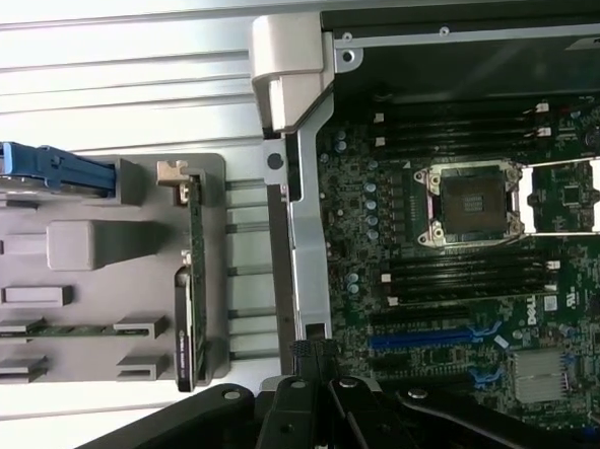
(1) Is it more than 64 cm from the camera to the surface at (353, 357)?
[a] Yes [b] No
Solution: b
(2) I want to know how far the surface at (110, 40) is from the camera.
[a] 148.5 cm [b] 73.6 cm [c] 299.5 cm [d] 36.5 cm
Solution: d
(3) The surface at (583, 431) is how far from the camera?
[a] 65.8 cm [b] 36.4 cm
Solution: b
(4) What's the z-distance of the surface at (93, 18) from the camera?
[a] 95.4 cm [b] 22.6 cm [c] 59.0 cm [d] 36.5 cm
Solution: d
(5) I'm checking: the surface at (103, 432) further than 26 cm from the camera?
[a] Yes [b] No
Solution: a
(6) Depth estimate for the surface at (321, 162), please.
[a] 35.2 cm [b] 24.4 cm
Solution: a
